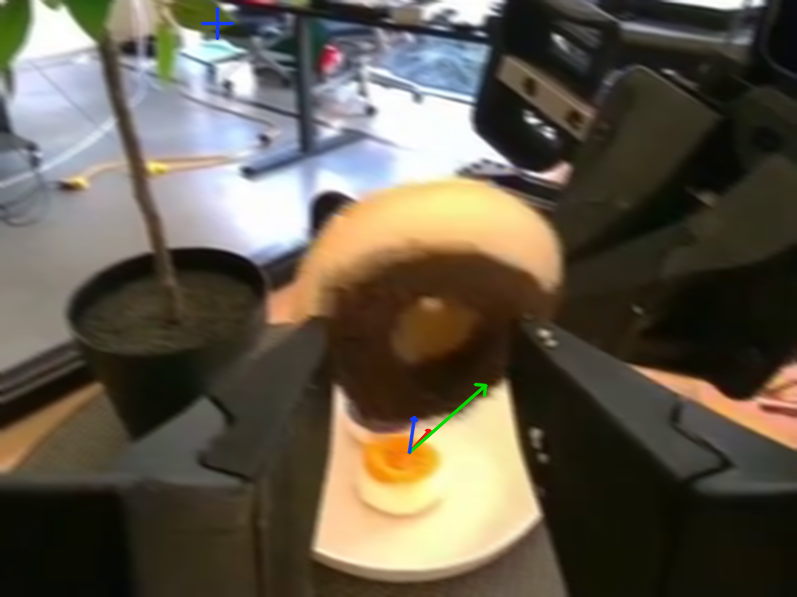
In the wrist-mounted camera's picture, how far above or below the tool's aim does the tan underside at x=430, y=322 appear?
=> 0.3 centimeters up
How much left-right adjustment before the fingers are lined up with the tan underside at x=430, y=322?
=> 0.1 centimeters right
